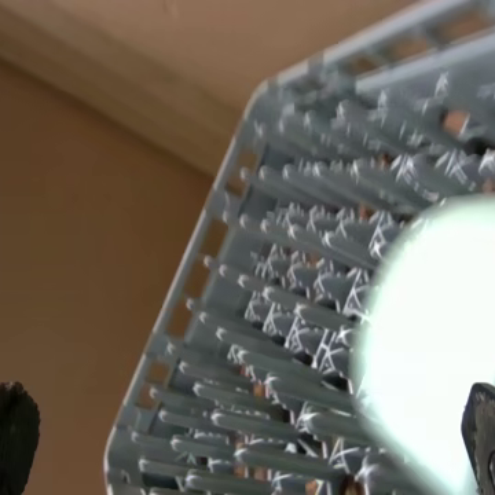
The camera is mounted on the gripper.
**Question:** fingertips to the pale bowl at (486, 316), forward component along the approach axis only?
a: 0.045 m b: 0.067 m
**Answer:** a

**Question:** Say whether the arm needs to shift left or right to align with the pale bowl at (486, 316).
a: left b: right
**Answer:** b

